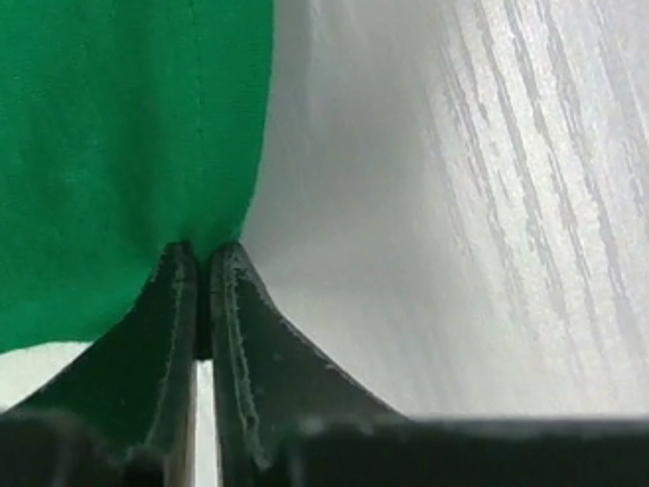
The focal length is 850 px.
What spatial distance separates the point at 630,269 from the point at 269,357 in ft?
0.259

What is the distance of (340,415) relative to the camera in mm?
79

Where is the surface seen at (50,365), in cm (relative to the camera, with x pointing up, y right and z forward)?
(-2.4, -5.4, 16.3)

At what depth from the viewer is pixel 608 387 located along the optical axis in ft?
0.515

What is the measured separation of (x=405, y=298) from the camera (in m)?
0.152

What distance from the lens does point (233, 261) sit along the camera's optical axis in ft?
0.420

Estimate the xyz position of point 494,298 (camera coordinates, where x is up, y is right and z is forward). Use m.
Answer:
(-0.009, 0.028, 0.151)

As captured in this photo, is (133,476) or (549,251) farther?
(549,251)

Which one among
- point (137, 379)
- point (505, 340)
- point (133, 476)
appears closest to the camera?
point (133, 476)

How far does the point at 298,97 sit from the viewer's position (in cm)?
13.8

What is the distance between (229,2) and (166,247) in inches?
1.60

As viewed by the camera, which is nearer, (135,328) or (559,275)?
(135,328)

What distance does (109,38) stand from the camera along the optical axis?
0.447ft

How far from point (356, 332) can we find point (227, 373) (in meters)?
0.065

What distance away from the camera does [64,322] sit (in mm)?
158

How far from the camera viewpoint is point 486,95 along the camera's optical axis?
0.450 feet

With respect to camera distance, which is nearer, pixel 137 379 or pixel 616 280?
pixel 137 379

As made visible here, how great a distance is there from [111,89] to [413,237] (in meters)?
0.057

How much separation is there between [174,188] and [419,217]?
0.042 metres

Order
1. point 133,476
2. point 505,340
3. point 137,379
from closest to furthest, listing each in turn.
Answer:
point 133,476
point 137,379
point 505,340

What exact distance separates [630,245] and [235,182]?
0.065 metres

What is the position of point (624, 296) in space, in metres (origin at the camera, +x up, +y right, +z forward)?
(-0.008, 0.049, 0.150)

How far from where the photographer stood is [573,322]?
152mm
